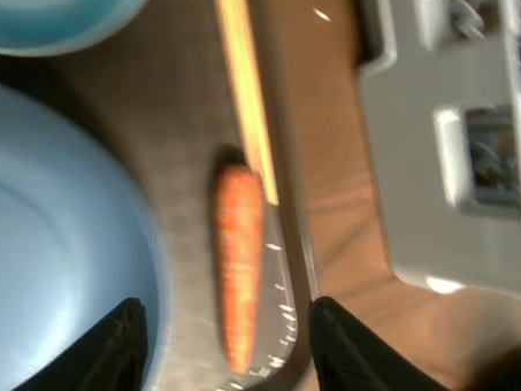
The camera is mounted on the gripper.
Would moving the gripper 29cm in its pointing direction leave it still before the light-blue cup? no
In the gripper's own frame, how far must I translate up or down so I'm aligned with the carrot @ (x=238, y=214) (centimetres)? 3.4cm down
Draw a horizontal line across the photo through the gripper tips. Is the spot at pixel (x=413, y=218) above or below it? above
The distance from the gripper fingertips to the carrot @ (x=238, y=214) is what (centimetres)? about 11.4cm
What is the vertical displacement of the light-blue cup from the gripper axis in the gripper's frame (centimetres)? 6.7cm up
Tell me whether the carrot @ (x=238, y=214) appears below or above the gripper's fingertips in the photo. above
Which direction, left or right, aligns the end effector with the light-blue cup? left
